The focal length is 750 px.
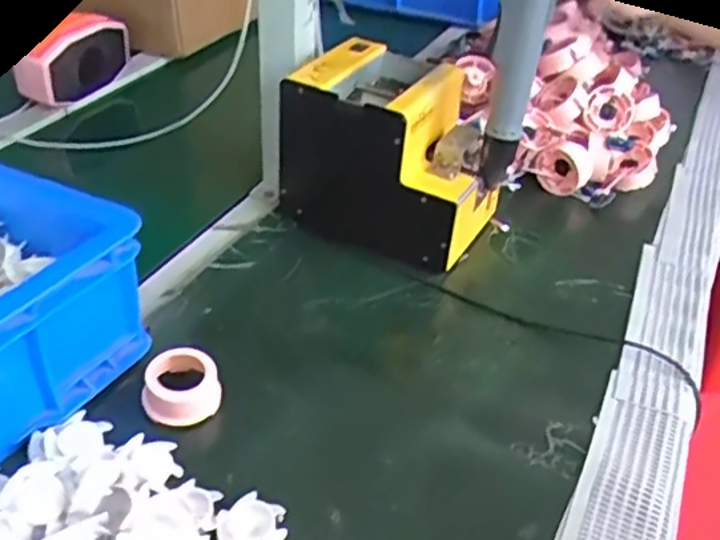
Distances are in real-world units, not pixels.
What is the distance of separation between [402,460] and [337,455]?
4.5 centimetres

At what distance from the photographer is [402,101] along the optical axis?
64.0 centimetres

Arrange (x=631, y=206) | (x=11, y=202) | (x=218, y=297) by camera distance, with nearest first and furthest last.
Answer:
1. (x=11, y=202)
2. (x=218, y=297)
3. (x=631, y=206)

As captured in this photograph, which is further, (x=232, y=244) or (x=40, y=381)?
(x=232, y=244)

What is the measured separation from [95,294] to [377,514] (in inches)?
9.53

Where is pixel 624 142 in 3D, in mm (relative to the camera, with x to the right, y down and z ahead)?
(290, -139, 819)

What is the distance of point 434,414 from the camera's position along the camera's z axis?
1.850ft

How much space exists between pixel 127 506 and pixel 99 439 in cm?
5.9

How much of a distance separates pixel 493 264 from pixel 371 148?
0.158 m

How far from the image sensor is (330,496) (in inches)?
18.94

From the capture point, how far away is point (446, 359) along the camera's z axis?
0.611 meters

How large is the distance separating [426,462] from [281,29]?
42.5 centimetres

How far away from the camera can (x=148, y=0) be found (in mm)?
1052

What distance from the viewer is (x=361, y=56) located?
719mm

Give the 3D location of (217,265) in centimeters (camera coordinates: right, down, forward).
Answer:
(-12.8, -0.4, 67.3)

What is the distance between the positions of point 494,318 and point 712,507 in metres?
0.641

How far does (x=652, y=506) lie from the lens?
50.6cm

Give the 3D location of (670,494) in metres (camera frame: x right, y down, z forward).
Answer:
(0.211, 0.153, 0.508)

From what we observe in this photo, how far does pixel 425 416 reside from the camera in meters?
0.559

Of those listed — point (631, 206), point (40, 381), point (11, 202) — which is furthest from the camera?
point (631, 206)

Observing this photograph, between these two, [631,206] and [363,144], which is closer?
[363,144]

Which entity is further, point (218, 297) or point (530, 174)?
point (530, 174)

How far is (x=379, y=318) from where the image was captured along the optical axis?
64.6 cm
